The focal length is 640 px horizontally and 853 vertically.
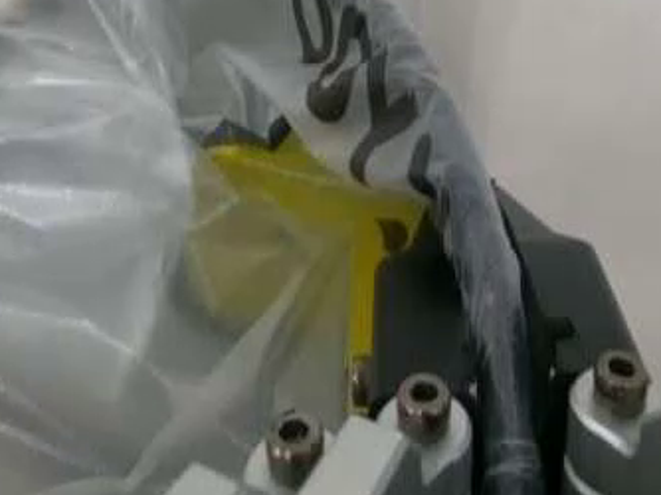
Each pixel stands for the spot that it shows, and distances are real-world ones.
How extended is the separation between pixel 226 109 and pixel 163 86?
0.63 inches

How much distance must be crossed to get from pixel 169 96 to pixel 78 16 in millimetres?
27

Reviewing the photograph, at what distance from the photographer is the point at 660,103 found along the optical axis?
376mm

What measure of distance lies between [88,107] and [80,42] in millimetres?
12

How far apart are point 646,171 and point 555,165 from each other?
0.059m

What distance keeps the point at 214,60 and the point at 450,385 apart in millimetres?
90

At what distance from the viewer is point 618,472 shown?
83mm

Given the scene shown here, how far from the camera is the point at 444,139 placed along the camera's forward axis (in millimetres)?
117

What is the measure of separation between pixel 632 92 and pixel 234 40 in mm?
311

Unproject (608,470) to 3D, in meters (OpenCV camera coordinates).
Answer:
(0.038, 0.023, 0.084)

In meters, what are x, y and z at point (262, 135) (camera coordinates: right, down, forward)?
(-0.016, -0.019, 0.151)

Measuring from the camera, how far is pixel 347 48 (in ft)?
0.435

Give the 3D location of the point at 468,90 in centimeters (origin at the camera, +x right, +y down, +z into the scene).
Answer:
(9.0, -7.7, 41.0)

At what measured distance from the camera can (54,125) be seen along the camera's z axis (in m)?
0.170

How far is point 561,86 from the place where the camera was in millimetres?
390

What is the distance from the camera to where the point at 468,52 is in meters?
0.398

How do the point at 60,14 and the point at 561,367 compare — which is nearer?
the point at 561,367

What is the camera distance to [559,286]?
10.5cm

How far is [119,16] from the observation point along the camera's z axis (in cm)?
15.7
